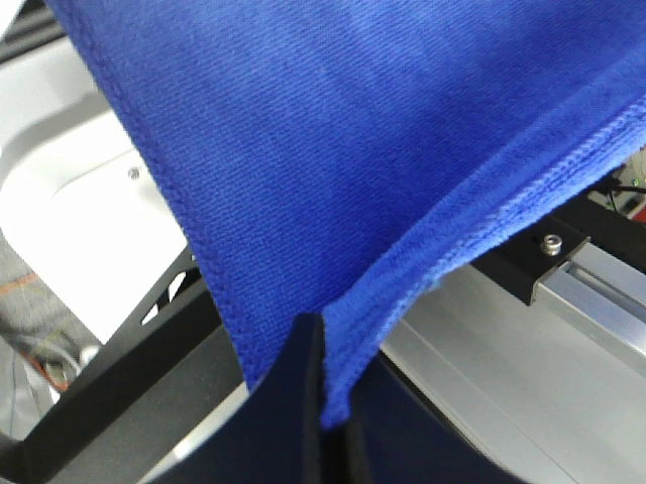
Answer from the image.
Let me know the depth of the spot at pixel <520, 461>.
a) 20.5 centimetres
b) 44.9 centimetres
c) 30.4 centimetres
=> c
Distance between the spot at pixel <593, 312> and the spot at pixel <29, 461> please
a) 13.5 centimetres
b) 19.0 centimetres
c) 26.8 centimetres
d) 9.6 centimetres
=> c
Compute the depth of the spot at pixel <575, 469> in camera coordinates.
a) 14.6 centimetres
b) 7.2 centimetres
c) 29.6 centimetres
=> c
How far is the spot at pixel <29, 461> from me, looking through this camera?
a) 6.5 centimetres
b) 12.0 centimetres
c) 21.9 centimetres
d) 40.0 centimetres
=> c
